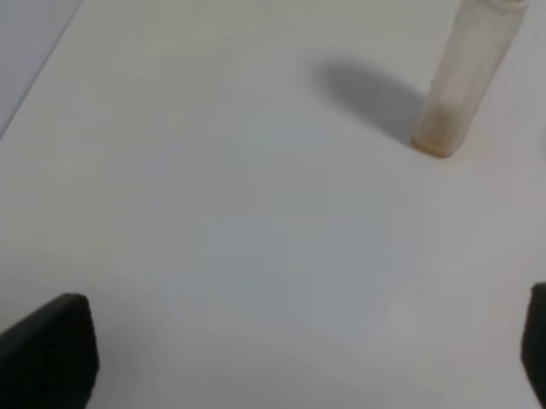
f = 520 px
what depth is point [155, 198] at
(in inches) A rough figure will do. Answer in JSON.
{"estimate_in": 16}

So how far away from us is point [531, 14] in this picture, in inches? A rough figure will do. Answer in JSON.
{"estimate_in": 24}

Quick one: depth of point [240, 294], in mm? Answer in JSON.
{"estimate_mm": 355}

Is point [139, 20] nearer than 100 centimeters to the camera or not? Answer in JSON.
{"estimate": true}

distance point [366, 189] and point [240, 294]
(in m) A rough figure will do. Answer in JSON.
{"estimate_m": 0.14}

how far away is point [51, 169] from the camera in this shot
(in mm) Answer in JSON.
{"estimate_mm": 423}

